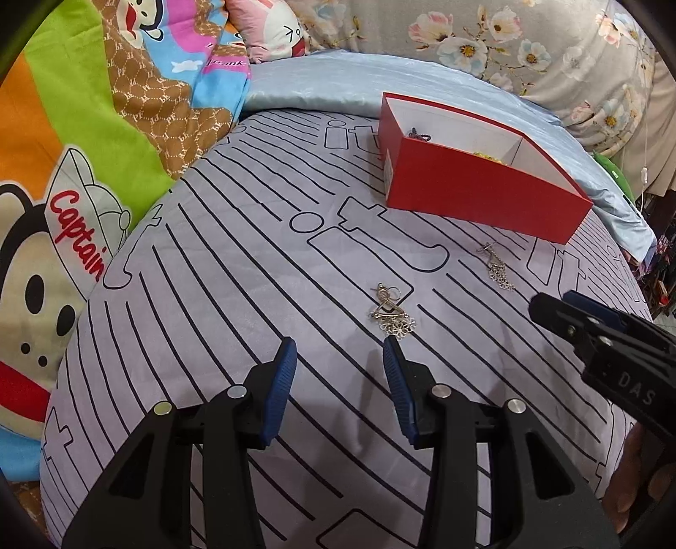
is the point at (x=205, y=257) further away than 40 cm from cam
Reply YES or NO.
Answer: NO
is the point at (x=235, y=202) further away than 50 cm from cam
Reply YES or NO.
Answer: NO
is the point at (x=432, y=74) further away than 30 cm from cam
Reply YES or NO.
Answer: YES
is the point at (x=177, y=176) further away than 10 cm from cam
Reply YES or NO.
Answer: YES
is the point at (x=411, y=320) further away than 20 cm from cam
Reply YES or NO.
Answer: NO
is the point at (x=115, y=275) further away than 30 cm from cam
Reply YES or NO.
Answer: NO
More than 6 cm between the camera and the point at (x=367, y=346)? Reply YES or NO.
Answer: YES
Can you estimate how far the point at (x=205, y=257) is from the point at (x=367, y=346)?
Answer: It comes to 12.3 cm.
